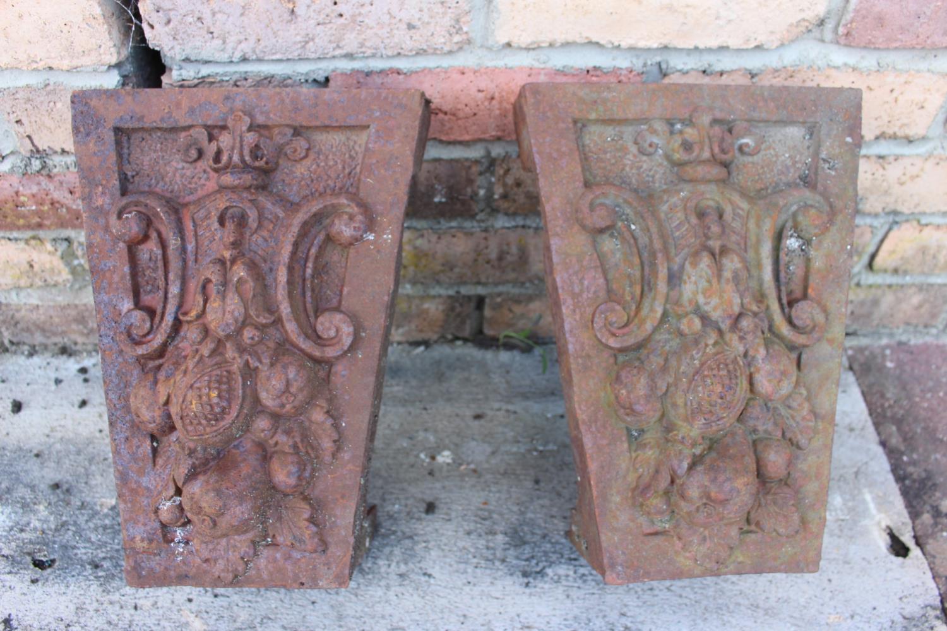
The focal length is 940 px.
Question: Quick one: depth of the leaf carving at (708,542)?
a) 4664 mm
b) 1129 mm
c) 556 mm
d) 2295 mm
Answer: c

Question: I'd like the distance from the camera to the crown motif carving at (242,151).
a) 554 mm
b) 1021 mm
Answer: a

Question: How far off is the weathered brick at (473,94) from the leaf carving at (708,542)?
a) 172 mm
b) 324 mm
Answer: b

